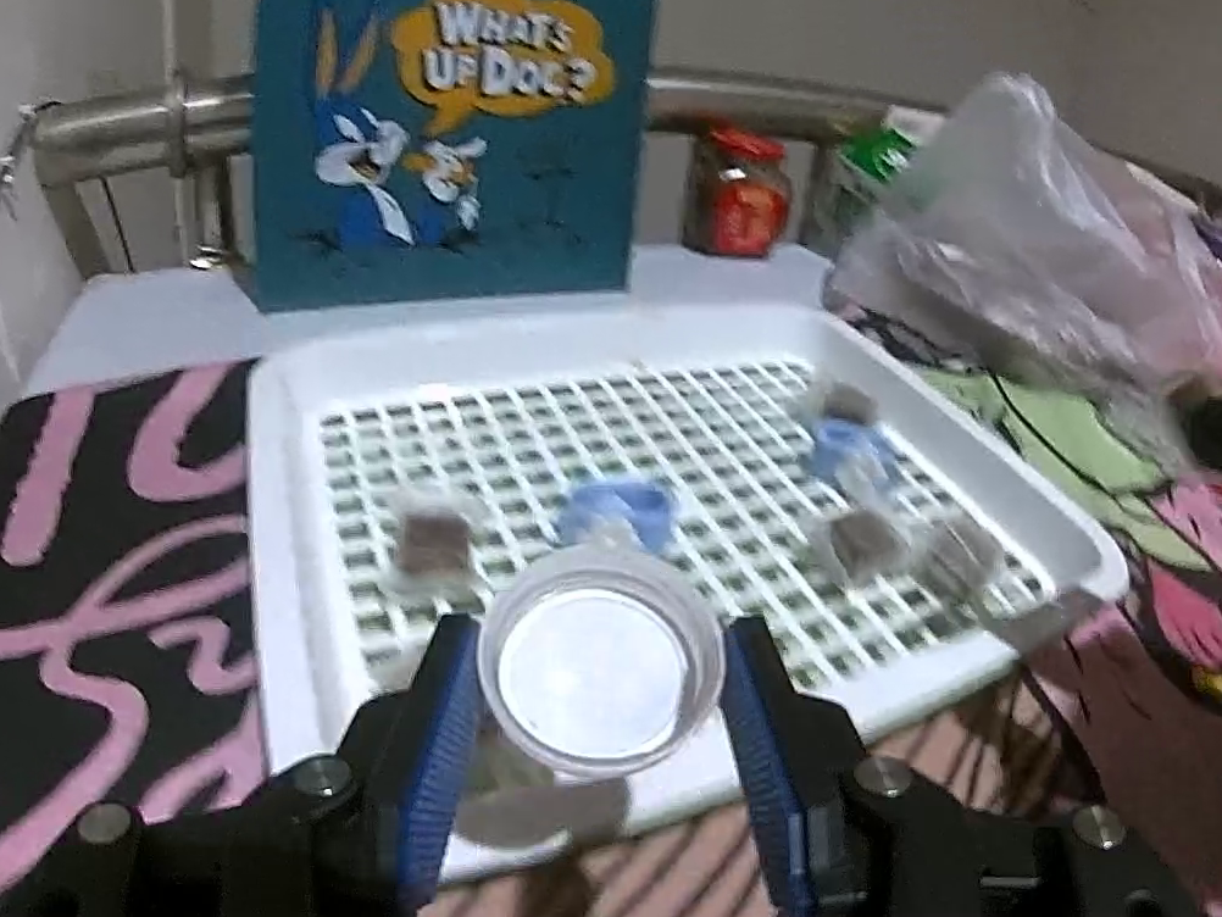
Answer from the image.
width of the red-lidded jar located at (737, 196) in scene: 0.08 m
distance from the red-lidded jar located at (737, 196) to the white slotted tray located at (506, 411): 0.33 m
